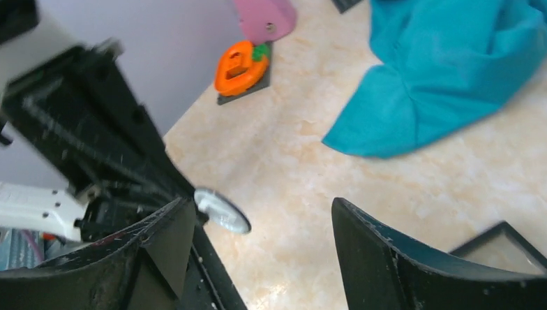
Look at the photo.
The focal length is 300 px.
point column 109, row 265 distance from viewpoint: 70 millimetres
deeper of point column 505, row 91 and point column 299, row 45: point column 299, row 45
depth to point column 370, row 285: 97 millimetres
distance point column 237, row 200 to point column 284, row 168: 96 millimetres
